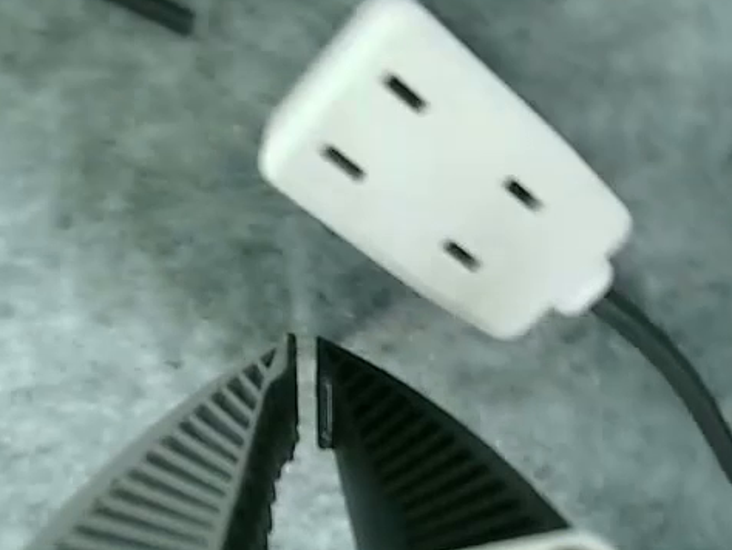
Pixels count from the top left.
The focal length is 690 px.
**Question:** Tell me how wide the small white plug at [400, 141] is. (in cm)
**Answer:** roughly 3.0 cm

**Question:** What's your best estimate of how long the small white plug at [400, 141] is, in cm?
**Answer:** roughly 5.5 cm

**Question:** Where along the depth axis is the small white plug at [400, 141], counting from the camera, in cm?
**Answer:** roughly 9.1 cm

